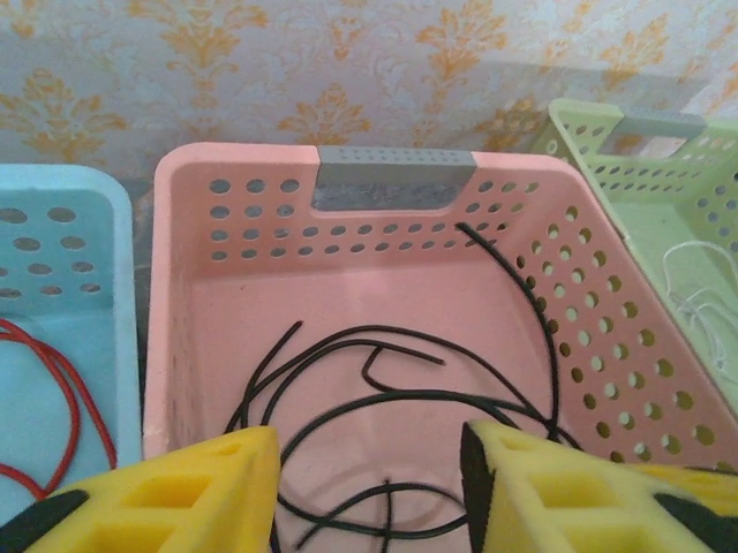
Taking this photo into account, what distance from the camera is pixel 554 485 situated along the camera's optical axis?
7.0 centimetres

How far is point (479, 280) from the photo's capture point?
0.941 feet

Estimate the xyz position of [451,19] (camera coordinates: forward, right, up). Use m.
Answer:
(0.246, 0.048, 0.141)

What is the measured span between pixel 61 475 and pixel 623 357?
0.826ft

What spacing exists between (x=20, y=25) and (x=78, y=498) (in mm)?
210

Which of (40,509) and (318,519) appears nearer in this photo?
(40,509)

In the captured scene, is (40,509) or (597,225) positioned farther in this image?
(597,225)

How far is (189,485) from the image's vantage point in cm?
7.0

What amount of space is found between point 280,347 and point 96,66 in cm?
15.8

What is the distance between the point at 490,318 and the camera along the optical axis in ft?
0.898

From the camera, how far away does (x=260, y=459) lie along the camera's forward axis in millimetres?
86

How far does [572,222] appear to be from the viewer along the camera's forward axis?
0.243 meters

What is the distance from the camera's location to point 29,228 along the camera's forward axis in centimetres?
16.2

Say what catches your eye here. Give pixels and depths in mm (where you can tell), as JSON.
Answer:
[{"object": "pink basket", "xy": [232, 220], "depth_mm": 206}, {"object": "red cable", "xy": [87, 398]}, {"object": "whitish cable", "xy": [691, 302]}]

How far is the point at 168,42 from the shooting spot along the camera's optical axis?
0.690ft

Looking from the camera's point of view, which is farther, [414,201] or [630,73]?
[630,73]

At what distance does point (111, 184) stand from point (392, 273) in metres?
0.159

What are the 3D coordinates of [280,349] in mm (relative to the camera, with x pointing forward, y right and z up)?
(227, -41, -36)
